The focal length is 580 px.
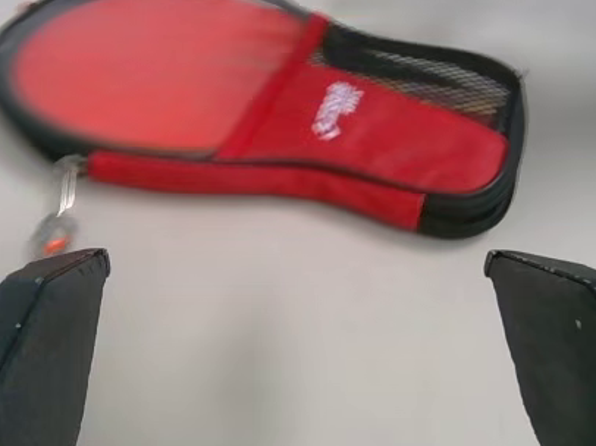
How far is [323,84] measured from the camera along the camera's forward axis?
0.30 meters

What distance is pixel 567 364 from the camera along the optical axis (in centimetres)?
8.2

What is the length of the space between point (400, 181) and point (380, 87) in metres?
0.07

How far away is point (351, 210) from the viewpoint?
264mm

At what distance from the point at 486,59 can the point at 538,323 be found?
0.26m

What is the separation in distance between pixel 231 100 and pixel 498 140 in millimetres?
130

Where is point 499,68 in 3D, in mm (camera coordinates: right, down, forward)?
(107, -83, 317)

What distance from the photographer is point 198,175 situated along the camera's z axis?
250mm

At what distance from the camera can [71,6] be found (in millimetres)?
356

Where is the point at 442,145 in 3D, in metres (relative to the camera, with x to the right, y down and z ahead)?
(0.065, -0.035, 0.266)

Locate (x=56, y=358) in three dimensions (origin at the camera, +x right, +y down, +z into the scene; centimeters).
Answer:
(-3.2, 1.8, 7.4)

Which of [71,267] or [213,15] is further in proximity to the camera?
[213,15]

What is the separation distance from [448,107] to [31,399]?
0.867ft

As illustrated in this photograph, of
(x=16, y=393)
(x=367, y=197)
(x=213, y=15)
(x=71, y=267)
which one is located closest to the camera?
(x=16, y=393)

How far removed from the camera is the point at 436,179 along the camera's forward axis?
252 mm

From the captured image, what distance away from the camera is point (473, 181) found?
0.25 meters

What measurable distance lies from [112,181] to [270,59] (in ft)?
0.40

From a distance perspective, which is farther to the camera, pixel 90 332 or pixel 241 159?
pixel 241 159

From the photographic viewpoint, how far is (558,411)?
3.32 inches

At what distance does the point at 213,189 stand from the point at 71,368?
17.5cm

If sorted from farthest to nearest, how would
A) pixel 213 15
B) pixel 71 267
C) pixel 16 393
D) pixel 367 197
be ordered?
pixel 213 15 > pixel 367 197 > pixel 71 267 > pixel 16 393

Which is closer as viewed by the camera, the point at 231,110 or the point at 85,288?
the point at 85,288

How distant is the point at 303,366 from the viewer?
202 millimetres
